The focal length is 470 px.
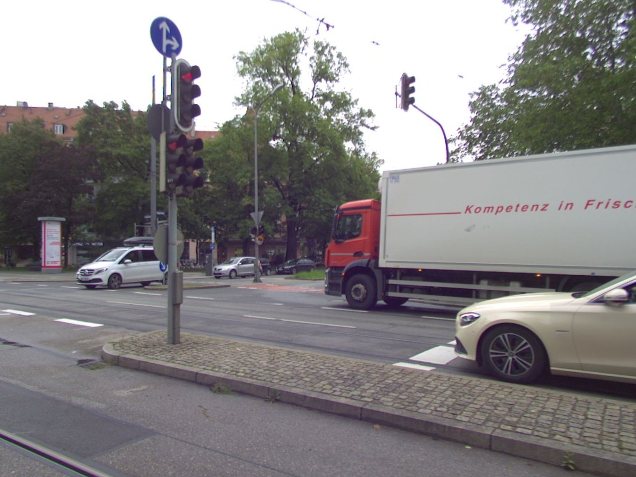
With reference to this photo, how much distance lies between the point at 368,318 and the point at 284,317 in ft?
6.26

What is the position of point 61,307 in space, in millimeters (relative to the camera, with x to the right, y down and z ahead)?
(-7161, 1873, 12613)

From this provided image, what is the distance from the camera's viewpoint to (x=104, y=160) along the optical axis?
132ft

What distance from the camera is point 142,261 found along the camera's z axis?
21.7 meters

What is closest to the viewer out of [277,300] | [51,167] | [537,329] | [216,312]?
[537,329]

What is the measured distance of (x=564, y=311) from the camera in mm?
5316

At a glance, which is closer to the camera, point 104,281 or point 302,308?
point 302,308

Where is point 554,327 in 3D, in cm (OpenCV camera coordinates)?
(253, 94, 531)

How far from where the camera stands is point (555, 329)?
209 inches

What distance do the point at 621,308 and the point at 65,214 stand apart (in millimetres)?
40898

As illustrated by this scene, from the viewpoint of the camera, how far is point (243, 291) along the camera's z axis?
777 inches

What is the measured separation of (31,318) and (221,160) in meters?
39.8

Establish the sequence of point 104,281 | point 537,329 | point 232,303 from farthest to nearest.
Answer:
point 104,281 > point 232,303 > point 537,329

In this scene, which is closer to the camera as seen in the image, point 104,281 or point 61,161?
point 104,281

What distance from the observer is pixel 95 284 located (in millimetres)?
20486

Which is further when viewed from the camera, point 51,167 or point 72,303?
point 51,167

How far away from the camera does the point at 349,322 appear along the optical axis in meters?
10.2

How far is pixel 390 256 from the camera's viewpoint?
12.5 m

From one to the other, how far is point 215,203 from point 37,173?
1711 cm

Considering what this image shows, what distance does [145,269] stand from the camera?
71.6 feet

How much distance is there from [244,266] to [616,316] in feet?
96.6

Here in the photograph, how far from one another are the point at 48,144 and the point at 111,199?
731cm

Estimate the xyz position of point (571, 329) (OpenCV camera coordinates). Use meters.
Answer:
(2.68, 0.94, 5.25)
